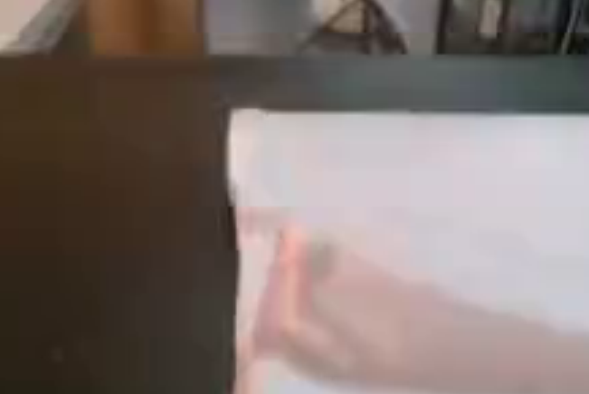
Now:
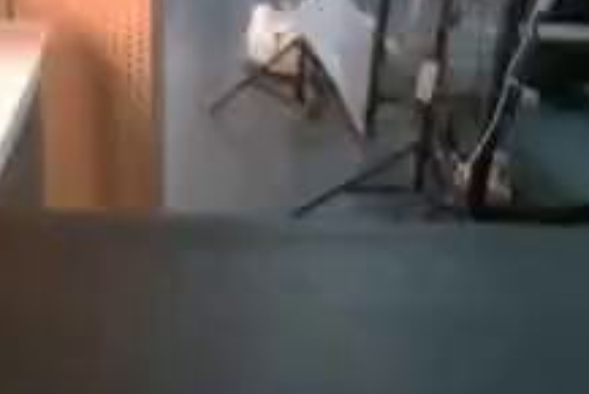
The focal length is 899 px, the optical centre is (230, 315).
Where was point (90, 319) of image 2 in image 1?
[103, 127]
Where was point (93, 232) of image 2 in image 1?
[114, 70]
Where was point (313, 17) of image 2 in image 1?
out of view
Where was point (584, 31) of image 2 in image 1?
out of view
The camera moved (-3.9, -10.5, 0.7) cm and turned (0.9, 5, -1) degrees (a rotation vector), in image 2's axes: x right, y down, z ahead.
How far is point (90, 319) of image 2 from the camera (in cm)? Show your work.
Match in image 1: (103, 127)
Lens distortion: small
Corrected for the turn = (103, 127) rotated by (-0.9, -5, 1) degrees = (26, 136)
Shift in y = 136 - 319 = -183 px
Pixels from centre = 136 - 315 = -179 px
Depth = (focal length * move down - pixels from centre * move ahead) / shift = (899 * (-10.5) - (-179) * 0.7) / (-183) = (-9439.5 - (-125.3)) / (-183) = -9314.2 / (-183) = 50.9 cm
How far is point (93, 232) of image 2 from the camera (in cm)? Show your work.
Match in image 1: (114, 70)
Lens distortion: small
Corrected for the turn = (114, 70) rotated by (-0.9, -5, 1) degrees = (38, 79)
Shift in y = 79 - 232 = -153 px
Pixels from centre = 79 - 315 = -236 px
Depth = (focal length * move down - pixels from centre * move ahead) / shift = (899 * (-10.5) - (-236) * 0.7) / (-153) = (-9439.5 - (-165.2)) / (-153) = -9274.3 / (-153) = 60.6 cm
